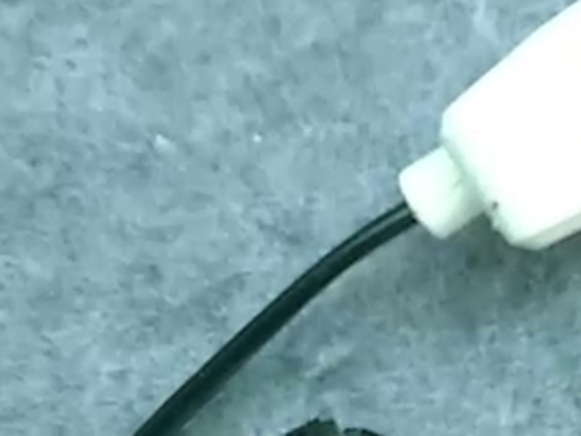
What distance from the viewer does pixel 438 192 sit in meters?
0.103

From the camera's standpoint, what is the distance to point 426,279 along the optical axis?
124mm

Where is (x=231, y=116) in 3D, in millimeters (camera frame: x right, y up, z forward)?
(-8, 14, 125)

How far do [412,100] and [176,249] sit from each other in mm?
39

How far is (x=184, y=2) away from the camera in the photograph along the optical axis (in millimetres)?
125

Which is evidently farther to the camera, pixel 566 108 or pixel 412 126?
pixel 412 126

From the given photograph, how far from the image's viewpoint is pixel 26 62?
0.425 ft

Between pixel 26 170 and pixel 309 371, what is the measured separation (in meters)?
0.048

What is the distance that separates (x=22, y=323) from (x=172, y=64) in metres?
0.043

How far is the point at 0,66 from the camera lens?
0.130 m

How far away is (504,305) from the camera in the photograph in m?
0.122

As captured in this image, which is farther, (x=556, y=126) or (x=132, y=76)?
(x=132, y=76)

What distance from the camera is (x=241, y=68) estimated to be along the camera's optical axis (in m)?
0.124

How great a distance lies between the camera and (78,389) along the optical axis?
13.4 cm

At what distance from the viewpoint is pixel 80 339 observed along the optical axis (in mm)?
133

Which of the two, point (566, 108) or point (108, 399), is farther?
point (108, 399)

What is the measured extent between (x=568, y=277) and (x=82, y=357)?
7.0 cm

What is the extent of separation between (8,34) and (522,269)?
76 mm

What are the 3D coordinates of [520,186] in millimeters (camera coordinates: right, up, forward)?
(25, 4, 95)

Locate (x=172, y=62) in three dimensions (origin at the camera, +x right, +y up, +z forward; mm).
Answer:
(-16, 21, 126)
